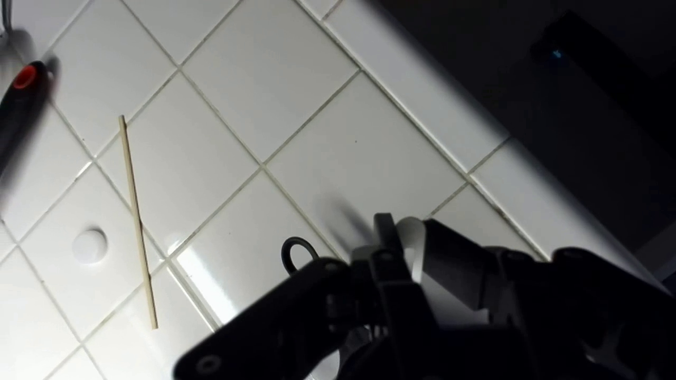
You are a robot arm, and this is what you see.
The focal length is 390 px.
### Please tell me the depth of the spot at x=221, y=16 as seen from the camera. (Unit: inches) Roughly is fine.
12 in, roughly.

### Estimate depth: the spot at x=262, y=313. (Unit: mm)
Its depth is about 95 mm.

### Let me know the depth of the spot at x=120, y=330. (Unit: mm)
Depth: 326 mm.

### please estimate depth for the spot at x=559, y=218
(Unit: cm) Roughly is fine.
That's 25 cm.

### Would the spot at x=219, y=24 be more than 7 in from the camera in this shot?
yes

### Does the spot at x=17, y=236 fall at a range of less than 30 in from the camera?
yes

